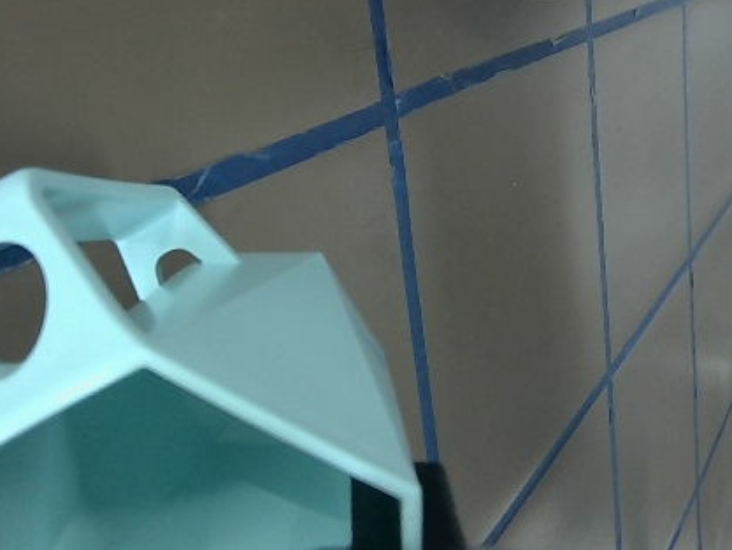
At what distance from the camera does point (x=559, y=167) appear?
48.3 centimetres
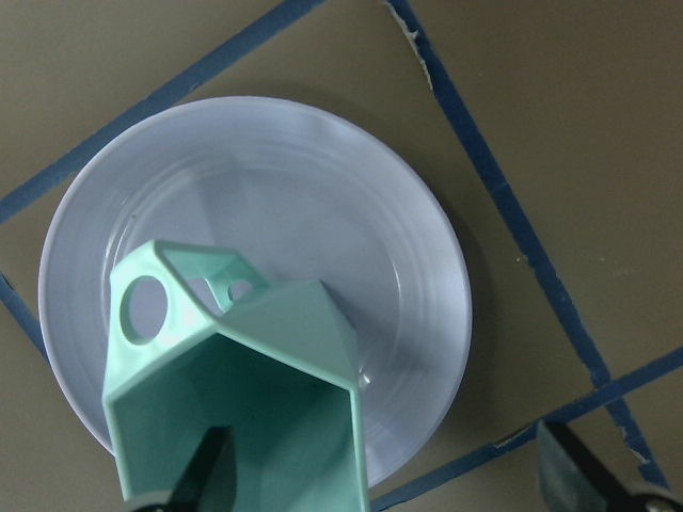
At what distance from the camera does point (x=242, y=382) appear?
23.8 centimetres
